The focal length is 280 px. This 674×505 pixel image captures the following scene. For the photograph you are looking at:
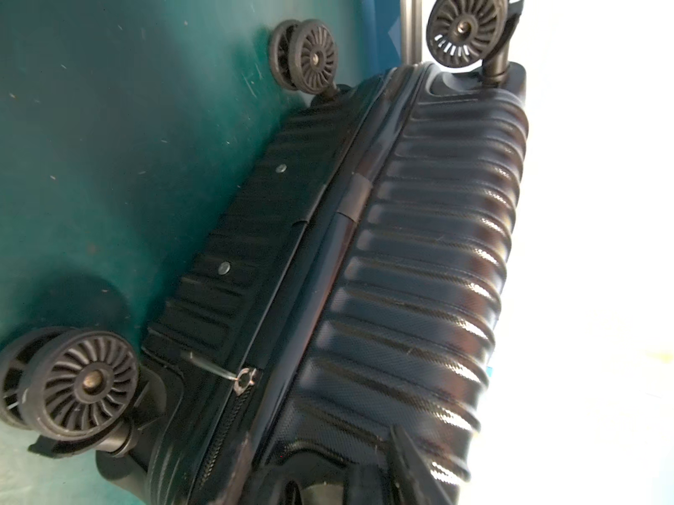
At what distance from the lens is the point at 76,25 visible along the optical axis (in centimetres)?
14.0

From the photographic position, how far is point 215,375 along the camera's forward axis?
0.153 metres

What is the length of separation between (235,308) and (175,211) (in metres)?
0.090

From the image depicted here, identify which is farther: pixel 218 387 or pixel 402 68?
pixel 402 68

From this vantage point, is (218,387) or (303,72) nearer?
(218,387)

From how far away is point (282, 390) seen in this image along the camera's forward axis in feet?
0.457

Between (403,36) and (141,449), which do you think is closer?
(141,449)

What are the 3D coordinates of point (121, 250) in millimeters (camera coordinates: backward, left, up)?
(-176, 141, 1)

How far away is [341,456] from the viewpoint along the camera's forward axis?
120mm

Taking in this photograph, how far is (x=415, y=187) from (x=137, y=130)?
7.14 inches

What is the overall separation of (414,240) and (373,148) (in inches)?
2.83

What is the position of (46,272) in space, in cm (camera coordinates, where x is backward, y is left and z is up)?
(-14.5, 15.9, -1.0)

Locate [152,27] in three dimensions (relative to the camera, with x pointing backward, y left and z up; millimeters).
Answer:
(-171, 116, 132)

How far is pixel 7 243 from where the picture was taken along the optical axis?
0.425ft

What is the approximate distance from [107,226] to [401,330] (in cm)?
18.4

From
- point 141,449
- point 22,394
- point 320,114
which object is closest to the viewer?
point 22,394

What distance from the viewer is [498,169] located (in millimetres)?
180

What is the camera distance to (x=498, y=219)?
0.166m

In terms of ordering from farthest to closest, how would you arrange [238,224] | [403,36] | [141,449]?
[403,36] → [238,224] → [141,449]

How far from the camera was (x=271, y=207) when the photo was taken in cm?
21.9

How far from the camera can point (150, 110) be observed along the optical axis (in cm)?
17.8

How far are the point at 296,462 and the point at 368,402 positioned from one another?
0.132ft

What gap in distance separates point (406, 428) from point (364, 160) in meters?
0.151
